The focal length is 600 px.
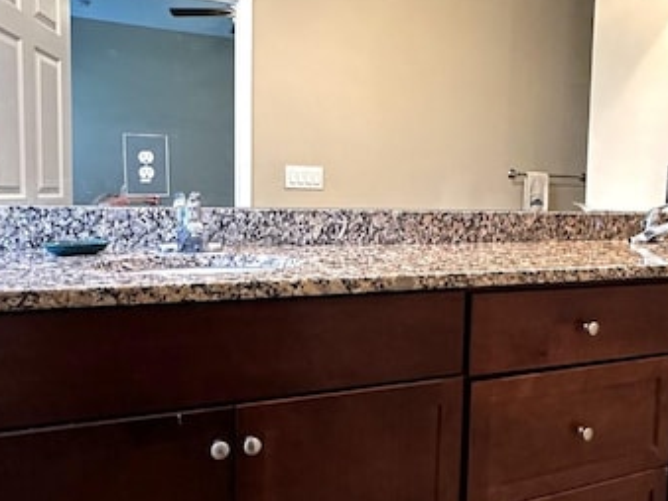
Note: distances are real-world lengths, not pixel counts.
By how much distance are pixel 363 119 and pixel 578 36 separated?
2.86 feet

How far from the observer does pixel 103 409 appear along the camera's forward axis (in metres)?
0.92

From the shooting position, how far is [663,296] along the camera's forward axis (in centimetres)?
129

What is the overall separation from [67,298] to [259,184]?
0.77 meters

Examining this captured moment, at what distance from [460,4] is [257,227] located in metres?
0.94

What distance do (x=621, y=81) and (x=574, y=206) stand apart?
512mm

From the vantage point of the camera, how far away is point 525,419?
1171 mm

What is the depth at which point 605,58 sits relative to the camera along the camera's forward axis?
2.02 meters

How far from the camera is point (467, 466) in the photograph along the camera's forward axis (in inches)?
44.7

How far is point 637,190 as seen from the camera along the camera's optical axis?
2.07 metres

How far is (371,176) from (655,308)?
0.81 metres

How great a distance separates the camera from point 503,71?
1.86 metres

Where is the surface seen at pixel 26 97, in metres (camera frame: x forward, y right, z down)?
(1.41, -0.69, -0.35)

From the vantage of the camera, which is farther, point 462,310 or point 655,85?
point 655,85

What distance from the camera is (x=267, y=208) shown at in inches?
61.7

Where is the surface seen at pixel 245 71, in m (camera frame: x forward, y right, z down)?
(1.57, -0.22, -0.47)

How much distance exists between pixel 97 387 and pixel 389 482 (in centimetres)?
52

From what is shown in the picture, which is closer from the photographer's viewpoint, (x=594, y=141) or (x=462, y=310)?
(x=462, y=310)

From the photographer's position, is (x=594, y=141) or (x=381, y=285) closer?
(x=381, y=285)

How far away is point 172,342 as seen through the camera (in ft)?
3.05

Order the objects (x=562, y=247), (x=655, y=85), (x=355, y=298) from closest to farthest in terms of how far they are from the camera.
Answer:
(x=355, y=298) < (x=562, y=247) < (x=655, y=85)

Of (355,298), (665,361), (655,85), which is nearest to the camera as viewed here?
(355,298)

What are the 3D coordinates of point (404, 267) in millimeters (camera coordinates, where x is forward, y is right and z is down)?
(1149, 141, 31)
